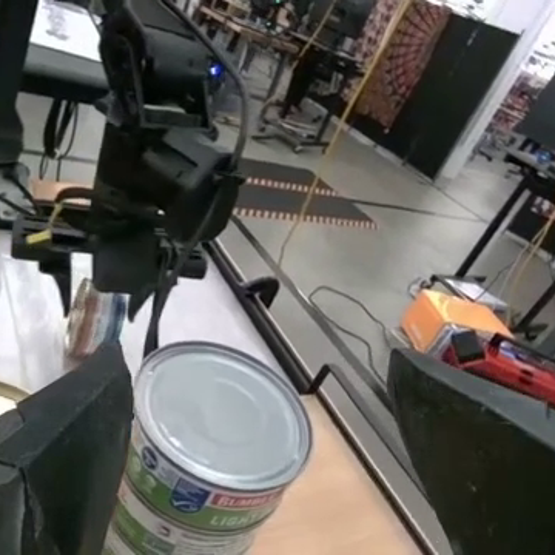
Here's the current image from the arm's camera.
Q: Where do I need to move, side to side and up and down, to be pointing at the stacks at 207,432 (centimetres)?
A: 1.6 centimeters left, then 7.8 centimeters down
Q: how far ahead along the gripper direction is the stacks at 207,432
Give it in centimetres.
A: About 7.9 centimeters
